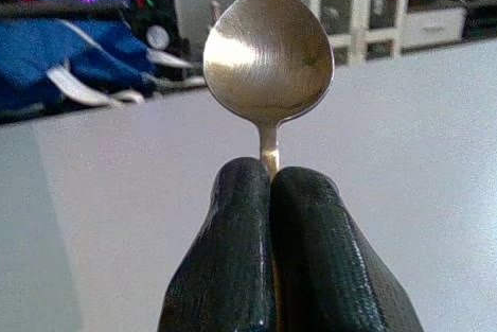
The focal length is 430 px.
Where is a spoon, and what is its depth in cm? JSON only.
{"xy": [269, 66], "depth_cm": 13.3}
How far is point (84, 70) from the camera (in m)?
0.726
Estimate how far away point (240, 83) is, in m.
0.133
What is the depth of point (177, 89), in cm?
78.8
